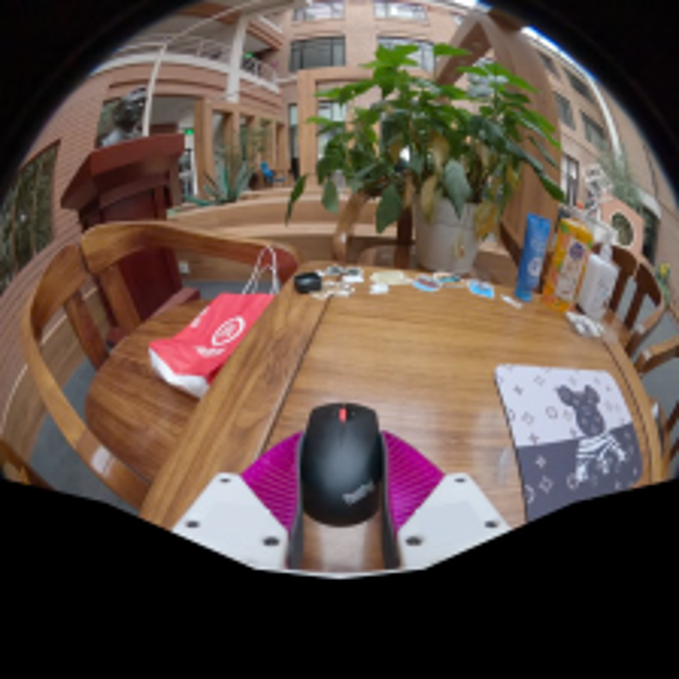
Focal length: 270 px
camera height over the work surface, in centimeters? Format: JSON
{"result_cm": 18.9}
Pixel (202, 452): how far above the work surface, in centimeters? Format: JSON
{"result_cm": 0.0}
